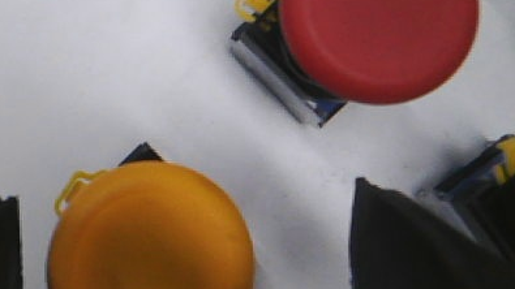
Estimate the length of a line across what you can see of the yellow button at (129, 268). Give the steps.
Real span: about 3.8 cm
Endpoints: (48, 268), (253, 268)
Span in the image = 253 - 48 = 205 px
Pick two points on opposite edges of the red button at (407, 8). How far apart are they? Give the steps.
Real span: about 3.7 cm
Endpoints: (280, 8), (477, 8)
Span in the image = 477 - 280 = 197 px
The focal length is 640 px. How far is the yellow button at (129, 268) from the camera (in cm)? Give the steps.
Distance from the camera = focal length * real span / span in the image = 640 * 3.8 / 205 = 11.9 cm
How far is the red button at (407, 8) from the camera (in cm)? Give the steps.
Distance from the camera = focal length * real span / span in the image = 640 * 3.7 / 197 = 12.0 cm
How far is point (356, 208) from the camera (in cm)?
12.4
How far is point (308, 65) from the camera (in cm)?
12.3
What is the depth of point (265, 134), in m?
0.195
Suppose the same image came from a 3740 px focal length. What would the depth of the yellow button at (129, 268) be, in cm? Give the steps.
Distance from the camera = focal length * real span / span in the image = 3740 * 3.8 / 205 = 69.3 cm
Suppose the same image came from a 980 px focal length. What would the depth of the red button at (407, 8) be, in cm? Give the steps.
Distance from the camera = focal length * real span / span in the image = 980 * 3.7 / 197 = 18.4 cm
